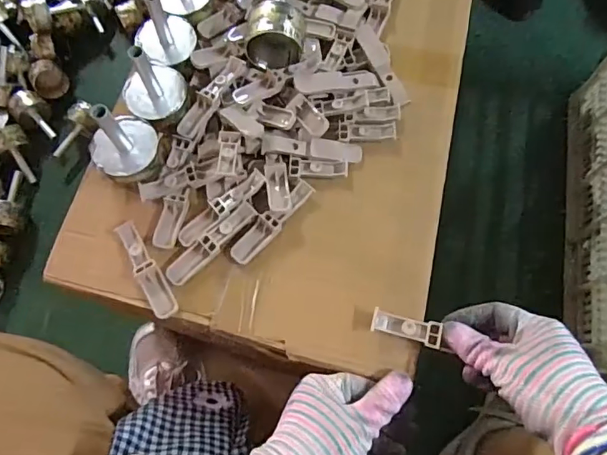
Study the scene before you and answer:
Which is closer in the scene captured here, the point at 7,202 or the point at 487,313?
the point at 487,313

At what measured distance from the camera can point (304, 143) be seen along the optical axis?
1.581ft

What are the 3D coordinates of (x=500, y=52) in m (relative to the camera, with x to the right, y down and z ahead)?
(0.377, -0.337, 0.898)

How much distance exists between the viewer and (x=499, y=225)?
0.81 metres

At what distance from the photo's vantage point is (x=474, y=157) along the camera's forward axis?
0.85 meters

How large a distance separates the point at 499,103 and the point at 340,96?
50.3 centimetres

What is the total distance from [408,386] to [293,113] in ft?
0.89

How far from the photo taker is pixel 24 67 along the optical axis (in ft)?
2.98

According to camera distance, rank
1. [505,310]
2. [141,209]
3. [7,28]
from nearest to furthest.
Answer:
1. [505,310]
2. [141,209]
3. [7,28]

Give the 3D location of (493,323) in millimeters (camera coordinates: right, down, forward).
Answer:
(162, 80, 417)

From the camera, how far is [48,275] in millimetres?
469

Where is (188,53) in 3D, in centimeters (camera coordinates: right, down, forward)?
(-11.9, -18.2, 49.3)

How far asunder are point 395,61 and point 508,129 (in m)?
0.43

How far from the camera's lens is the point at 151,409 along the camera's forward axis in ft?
1.56

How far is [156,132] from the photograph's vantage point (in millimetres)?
470

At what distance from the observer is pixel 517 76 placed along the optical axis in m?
0.88

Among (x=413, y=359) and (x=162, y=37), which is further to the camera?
(x=162, y=37)

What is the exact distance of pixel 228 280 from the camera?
1.499 ft

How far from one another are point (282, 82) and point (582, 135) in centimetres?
58.5

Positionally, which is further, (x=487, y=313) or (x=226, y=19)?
(x=226, y=19)

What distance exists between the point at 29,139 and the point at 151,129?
566mm

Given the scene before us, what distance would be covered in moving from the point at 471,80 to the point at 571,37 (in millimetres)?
224

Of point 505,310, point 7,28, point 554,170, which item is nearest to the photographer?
point 505,310
